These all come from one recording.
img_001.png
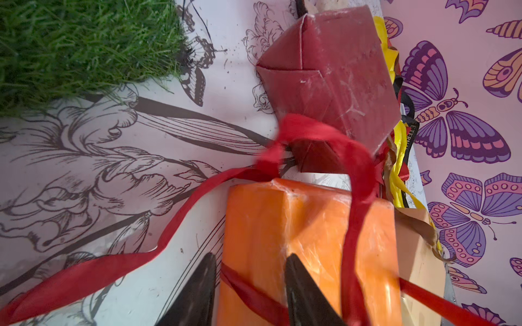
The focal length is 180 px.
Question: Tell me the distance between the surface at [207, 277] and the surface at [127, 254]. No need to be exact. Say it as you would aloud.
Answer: Seventy-nine millimetres

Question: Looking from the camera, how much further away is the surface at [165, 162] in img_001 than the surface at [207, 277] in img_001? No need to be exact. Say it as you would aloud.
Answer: Sixty-four millimetres

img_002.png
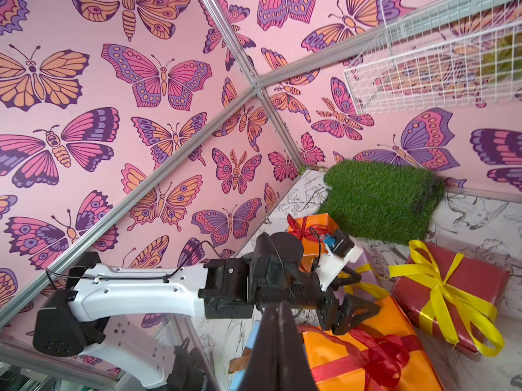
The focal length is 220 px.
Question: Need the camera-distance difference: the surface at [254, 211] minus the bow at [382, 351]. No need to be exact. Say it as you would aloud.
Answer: Six hundred forty-three millimetres

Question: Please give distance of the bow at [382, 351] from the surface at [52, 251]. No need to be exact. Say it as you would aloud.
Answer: Eight hundred twenty-six millimetres

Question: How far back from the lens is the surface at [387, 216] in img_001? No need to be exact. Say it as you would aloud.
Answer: One hundred fifty-seven millimetres

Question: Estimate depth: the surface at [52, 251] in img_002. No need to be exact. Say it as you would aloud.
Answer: Six hundred forty-eight millimetres

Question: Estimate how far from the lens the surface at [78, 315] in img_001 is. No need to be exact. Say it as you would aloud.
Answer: One hundred six millimetres

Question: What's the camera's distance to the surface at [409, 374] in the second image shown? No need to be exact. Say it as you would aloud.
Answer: Two hundred ninety-seven millimetres

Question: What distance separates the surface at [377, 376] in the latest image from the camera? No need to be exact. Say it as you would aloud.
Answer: Three hundred fifteen millimetres

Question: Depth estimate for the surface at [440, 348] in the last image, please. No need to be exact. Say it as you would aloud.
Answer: Three hundred seventy millimetres

